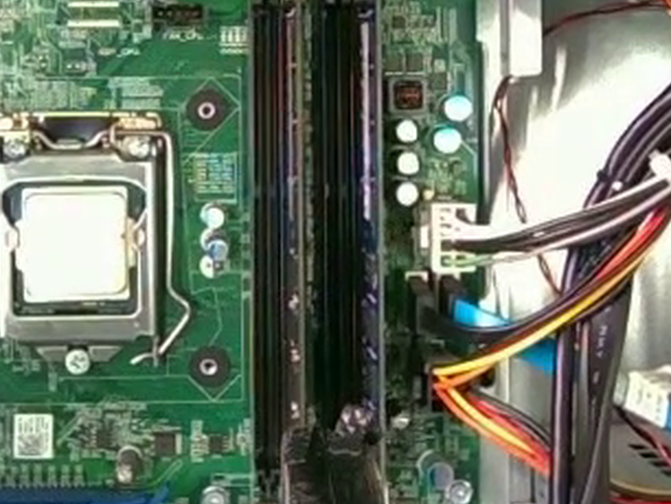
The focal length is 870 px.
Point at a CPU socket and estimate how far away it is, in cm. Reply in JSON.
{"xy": [84, 178], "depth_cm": 25.1}
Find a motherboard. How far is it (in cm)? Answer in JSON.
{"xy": [53, 215], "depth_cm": 24.9}
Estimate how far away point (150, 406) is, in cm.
25.5
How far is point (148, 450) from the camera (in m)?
0.254
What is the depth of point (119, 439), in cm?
25.4
